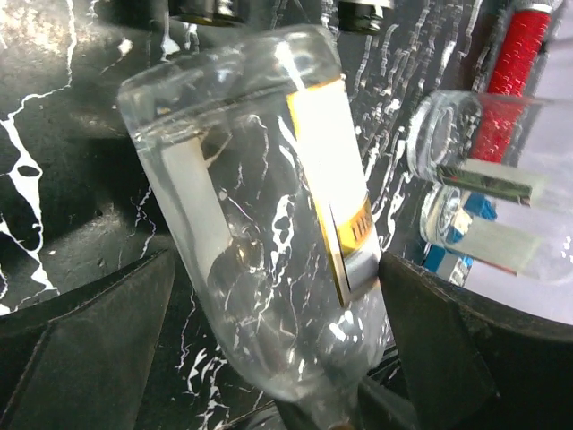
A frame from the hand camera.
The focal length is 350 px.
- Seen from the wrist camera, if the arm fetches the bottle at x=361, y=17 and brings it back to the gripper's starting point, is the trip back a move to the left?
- yes
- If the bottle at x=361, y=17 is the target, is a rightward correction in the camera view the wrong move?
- no
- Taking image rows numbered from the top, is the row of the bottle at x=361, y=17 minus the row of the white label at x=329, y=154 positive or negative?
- negative
